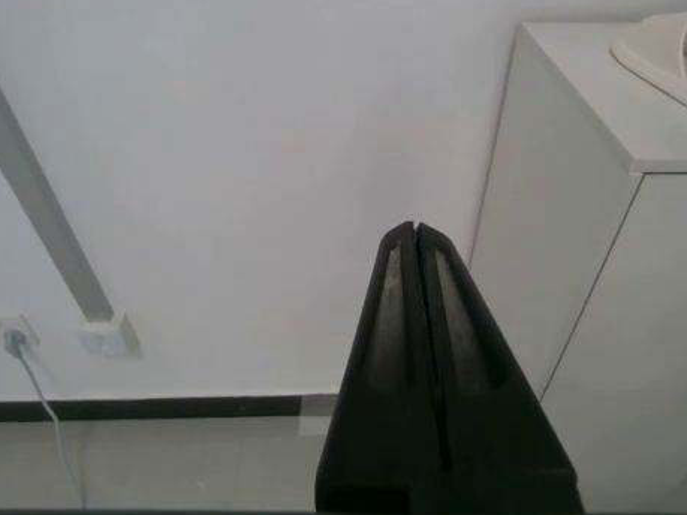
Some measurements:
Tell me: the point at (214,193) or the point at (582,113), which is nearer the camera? Comparing the point at (214,193) with the point at (582,113), the nearer to the camera is the point at (582,113).
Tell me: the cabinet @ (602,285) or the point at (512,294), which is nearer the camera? Comparing the cabinet @ (602,285) with the point at (512,294), the nearer to the camera is the cabinet @ (602,285).
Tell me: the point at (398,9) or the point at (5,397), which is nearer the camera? Comparing the point at (398,9) with the point at (5,397), the nearer to the camera is the point at (398,9).
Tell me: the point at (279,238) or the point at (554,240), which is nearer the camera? Comparing the point at (279,238) with the point at (554,240), the nearer to the camera is the point at (554,240).
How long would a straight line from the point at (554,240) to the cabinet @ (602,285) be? From the point at (554,240) to the cabinet @ (602,285) it is 89 millimetres.
